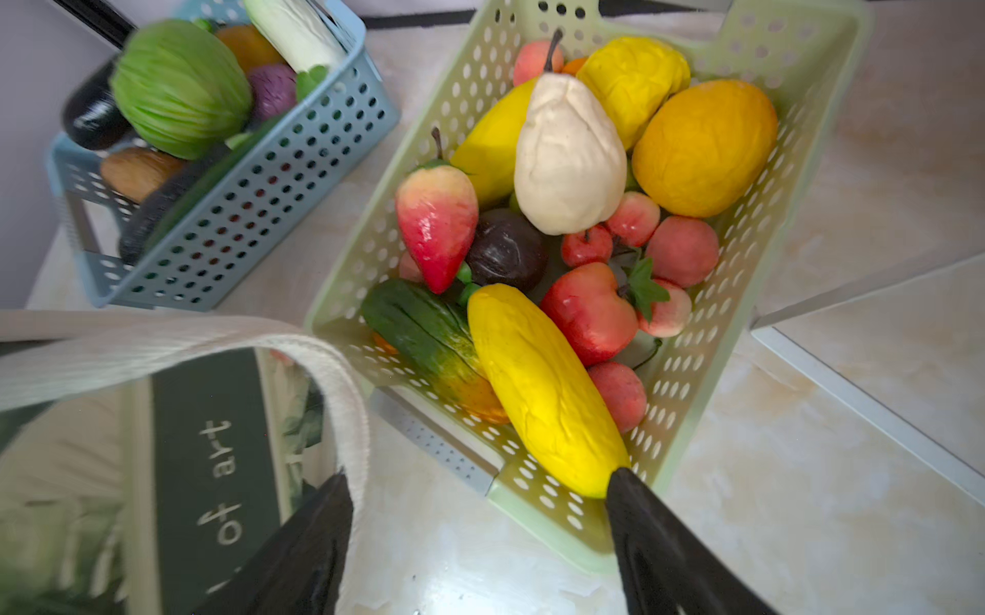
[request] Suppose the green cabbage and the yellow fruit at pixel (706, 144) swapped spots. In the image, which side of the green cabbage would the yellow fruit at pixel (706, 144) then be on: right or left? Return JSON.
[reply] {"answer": "left"}
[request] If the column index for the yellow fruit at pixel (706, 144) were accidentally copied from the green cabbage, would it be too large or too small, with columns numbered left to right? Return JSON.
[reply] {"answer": "too small"}
